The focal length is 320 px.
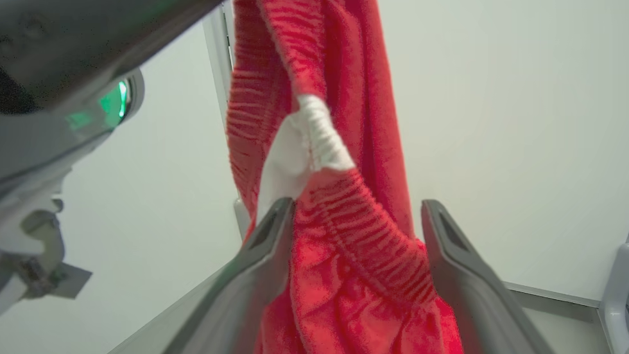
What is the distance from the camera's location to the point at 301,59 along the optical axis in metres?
0.092

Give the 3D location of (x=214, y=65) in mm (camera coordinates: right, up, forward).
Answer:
(-242, 272, 796)

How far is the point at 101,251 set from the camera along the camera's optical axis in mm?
631

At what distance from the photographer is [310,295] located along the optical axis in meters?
0.103

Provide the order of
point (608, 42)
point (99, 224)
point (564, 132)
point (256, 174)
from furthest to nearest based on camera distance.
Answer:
point (99, 224) > point (564, 132) > point (608, 42) > point (256, 174)

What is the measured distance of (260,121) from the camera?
0.394 feet

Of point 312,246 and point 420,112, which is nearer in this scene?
point 312,246

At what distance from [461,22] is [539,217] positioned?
1.446 feet

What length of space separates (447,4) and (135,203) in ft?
2.440

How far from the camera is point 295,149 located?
0.350 ft

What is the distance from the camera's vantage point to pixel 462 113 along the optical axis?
0.642m

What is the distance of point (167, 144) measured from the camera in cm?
72.2

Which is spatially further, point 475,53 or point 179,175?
point 179,175

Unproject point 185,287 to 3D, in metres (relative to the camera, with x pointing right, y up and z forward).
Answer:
(-0.317, -0.275, 0.805)

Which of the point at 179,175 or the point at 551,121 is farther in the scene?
the point at 179,175

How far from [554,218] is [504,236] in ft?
0.360

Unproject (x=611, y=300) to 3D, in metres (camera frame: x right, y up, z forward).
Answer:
(0.626, -0.263, 0.581)

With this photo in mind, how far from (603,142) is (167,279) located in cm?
96.3

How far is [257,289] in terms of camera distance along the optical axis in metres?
0.079

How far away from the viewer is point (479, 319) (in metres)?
0.063

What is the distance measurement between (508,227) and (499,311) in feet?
2.393

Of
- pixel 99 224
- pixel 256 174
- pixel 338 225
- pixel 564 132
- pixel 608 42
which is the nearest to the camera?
pixel 338 225

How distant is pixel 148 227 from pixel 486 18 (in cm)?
81.0
